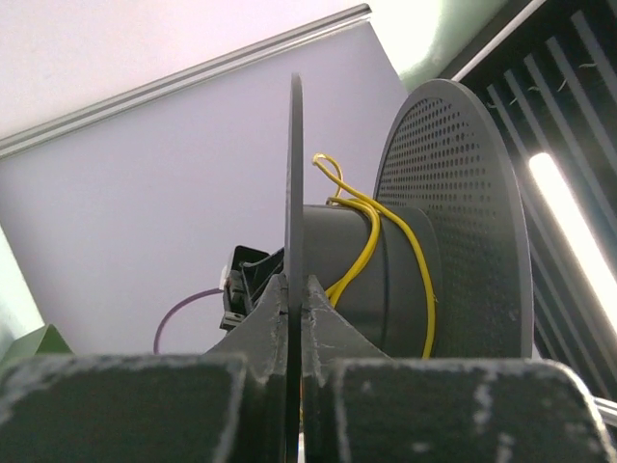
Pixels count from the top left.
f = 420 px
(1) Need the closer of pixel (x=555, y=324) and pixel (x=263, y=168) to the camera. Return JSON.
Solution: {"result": "pixel (x=263, y=168)"}
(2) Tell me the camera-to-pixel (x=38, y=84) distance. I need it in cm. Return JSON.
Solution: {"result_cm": 72.7}
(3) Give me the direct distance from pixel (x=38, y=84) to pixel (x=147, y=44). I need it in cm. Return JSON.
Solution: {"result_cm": 20.5}
